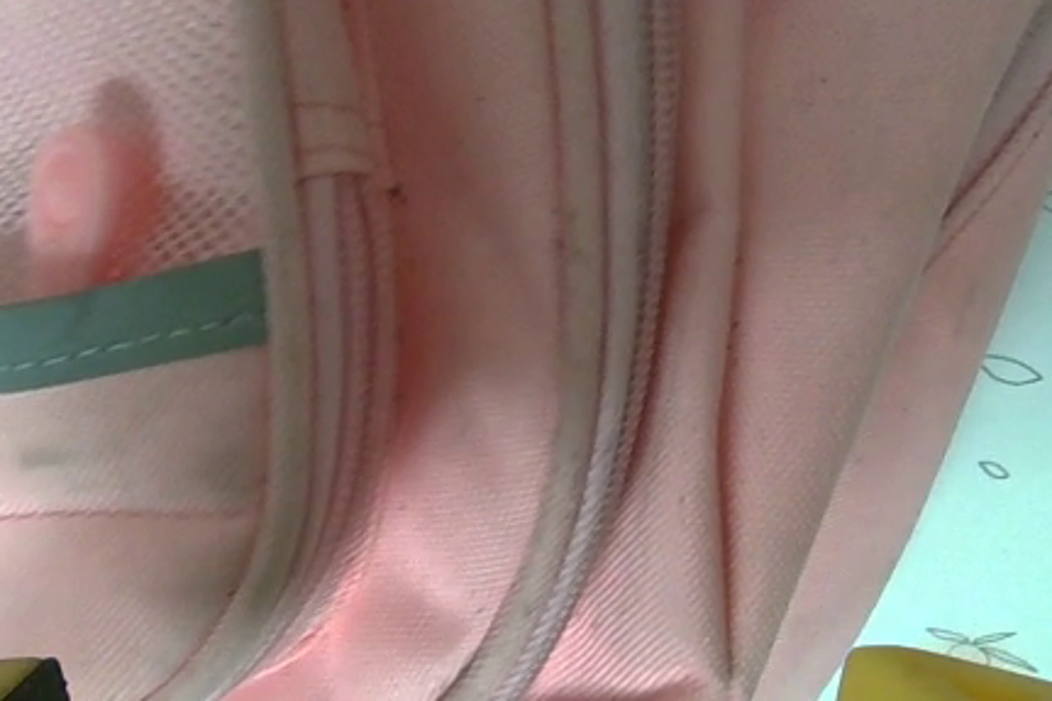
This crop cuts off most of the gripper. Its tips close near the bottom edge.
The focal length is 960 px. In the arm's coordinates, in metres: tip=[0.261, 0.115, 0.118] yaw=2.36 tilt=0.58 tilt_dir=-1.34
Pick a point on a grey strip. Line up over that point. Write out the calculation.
Grey strip: pixel (191, 311)
Spot straight below the gripper: (555, 595)
Offset right in the image ≈ -0.033 m
Offset up in the image ≈ 0.036 m
Image right, in the arm's axes = (cos(yaw), sin(yaw)) = (cos(2.36), sin(2.36)) = (-0.710, 0.704)
Image up, in the arm's axes = (-sin(yaw), cos(yaw)) = (-0.704, -0.710)
Move = offset right · image right + offset up · image up = -0.033 · (-0.710, 0.704) + 0.036 · (-0.704, -0.710) = (-0.002, -0.049) m
New position = tip + move = (0.261, 0.115) + (-0.002, -0.049) = (0.259, 0.066) m
Distance to move = √((-0.002)² + (-0.049)²) = 0.049 m
Lined up to begin with (within 0.02 m)? 0.049 ≥ 0.02, so no
